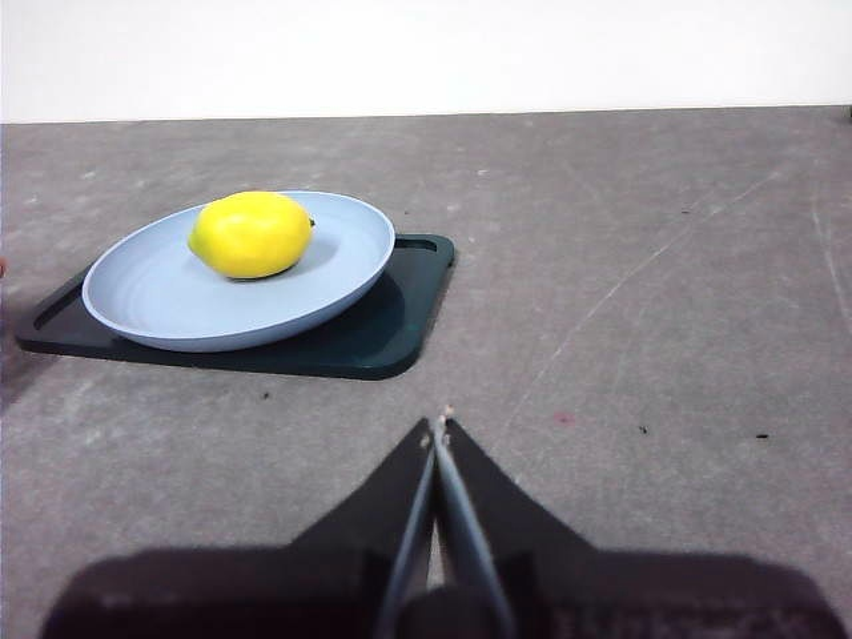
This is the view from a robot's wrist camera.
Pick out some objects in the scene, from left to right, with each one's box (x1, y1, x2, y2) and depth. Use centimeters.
- black tray: [16, 234, 454, 379], 35.3 cm
- light blue plate: [83, 190, 395, 351], 40.7 cm
- yellow lemon: [188, 192, 312, 278], 38.1 cm

